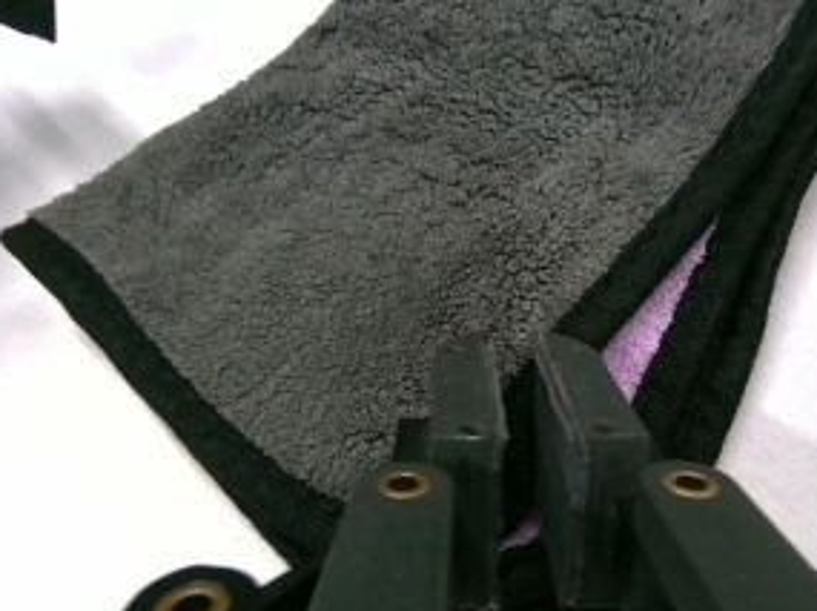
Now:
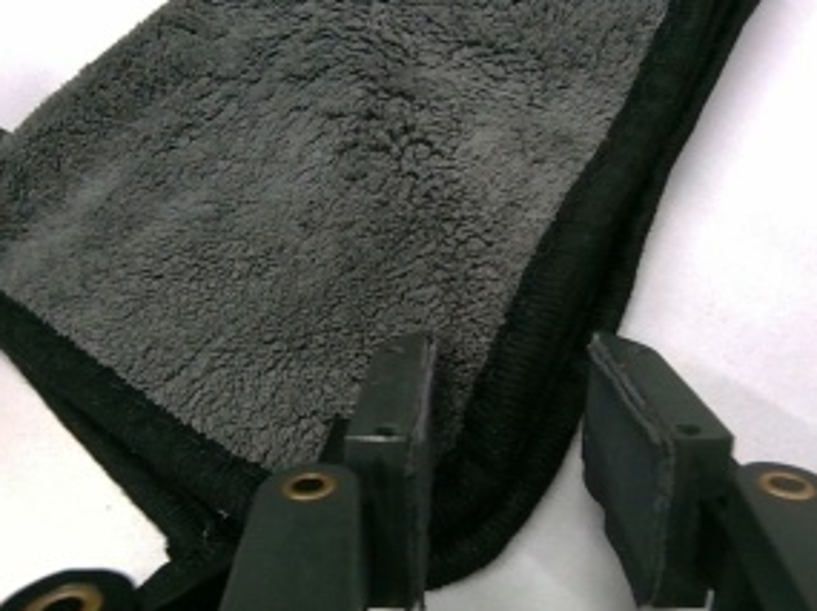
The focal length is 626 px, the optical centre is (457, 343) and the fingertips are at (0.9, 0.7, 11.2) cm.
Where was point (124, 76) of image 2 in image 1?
[227, 106]
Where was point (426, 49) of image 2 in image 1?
[518, 85]
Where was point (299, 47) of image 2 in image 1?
[394, 83]
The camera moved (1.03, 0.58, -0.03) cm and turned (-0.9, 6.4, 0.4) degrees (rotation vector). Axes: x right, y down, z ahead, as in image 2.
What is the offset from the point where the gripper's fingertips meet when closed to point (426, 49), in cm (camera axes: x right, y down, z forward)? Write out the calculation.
Match in image 1: (518, 85)
Lens distortion: small
Without the rotation = (518, 85) rotated by (0.9, -6.4, -0.4) degrees = (446, 74)
Shift in y = 74 - 49 = 25 px
Pixels from centre = 74 - 343 = -269 px
Depth = (focal length * move down - pixels from centre * move ahead) / shift = (626 * 0.58 - (-269) * (-0.03)) / 25 = (363.08 - 8.07) / 25 = 355.01 / 25 = 14.2 cm
Right of the camera = (x - centre x) * depth / focal length = (426 - 457) * 14.2 / 626 = -0.7 cm
Down from the camera = (y - centre y) * depth / focal length = (49 - 343) * 14.2 / 626 = -6.7 cm
From the fingertips = (right, down, depth) - fingertips = (-0.7, -6.7, 14.2) - (0.9, 0.7, 11.2) = (-1.6, -7.4, 3.0) cm
If I closed now, would that point be between the fingertips? no
